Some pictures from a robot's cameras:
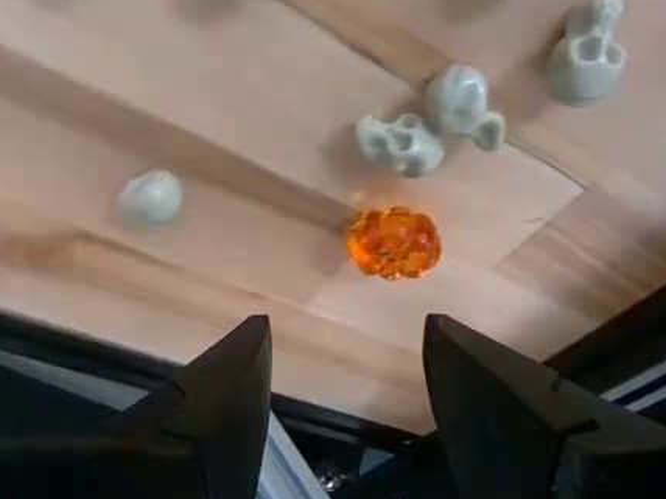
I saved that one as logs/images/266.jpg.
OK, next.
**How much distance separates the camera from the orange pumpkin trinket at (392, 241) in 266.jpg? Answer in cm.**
12.3cm

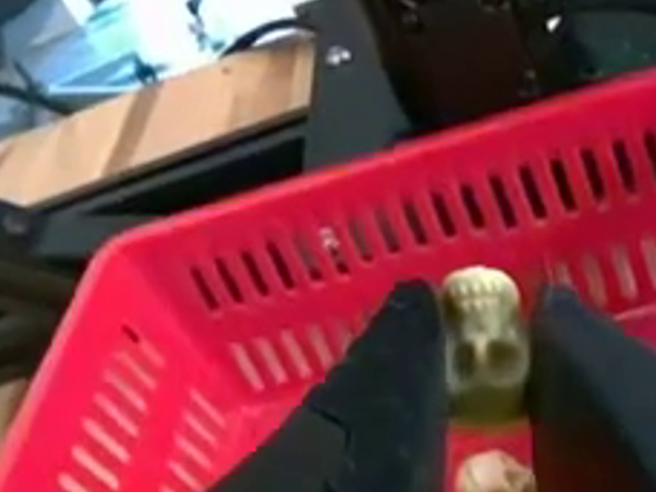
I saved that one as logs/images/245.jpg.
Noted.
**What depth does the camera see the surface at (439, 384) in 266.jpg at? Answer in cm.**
9.5cm

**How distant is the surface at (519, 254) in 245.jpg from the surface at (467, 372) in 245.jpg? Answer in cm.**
11.8cm

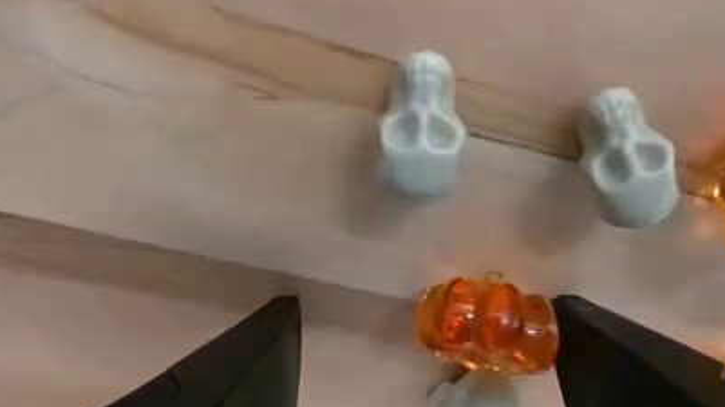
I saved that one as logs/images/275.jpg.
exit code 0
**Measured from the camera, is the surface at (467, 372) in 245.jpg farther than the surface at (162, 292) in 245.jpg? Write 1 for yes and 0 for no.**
0

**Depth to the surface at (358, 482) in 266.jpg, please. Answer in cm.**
23.1cm

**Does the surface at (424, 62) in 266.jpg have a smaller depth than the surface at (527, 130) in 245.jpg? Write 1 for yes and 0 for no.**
1

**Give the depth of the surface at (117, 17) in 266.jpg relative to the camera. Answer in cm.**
9.4cm

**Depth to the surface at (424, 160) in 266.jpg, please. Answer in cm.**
10.6cm

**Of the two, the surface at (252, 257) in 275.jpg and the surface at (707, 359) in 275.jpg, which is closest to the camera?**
The surface at (707, 359) in 275.jpg

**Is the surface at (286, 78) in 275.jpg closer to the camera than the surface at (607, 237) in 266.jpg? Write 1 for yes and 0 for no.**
1

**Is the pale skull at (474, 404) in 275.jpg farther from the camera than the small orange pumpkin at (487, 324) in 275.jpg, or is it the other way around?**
The pale skull

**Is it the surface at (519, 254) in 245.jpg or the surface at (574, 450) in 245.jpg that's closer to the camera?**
The surface at (574, 450) in 245.jpg

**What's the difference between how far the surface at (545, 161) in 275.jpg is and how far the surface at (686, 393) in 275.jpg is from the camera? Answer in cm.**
2.0cm

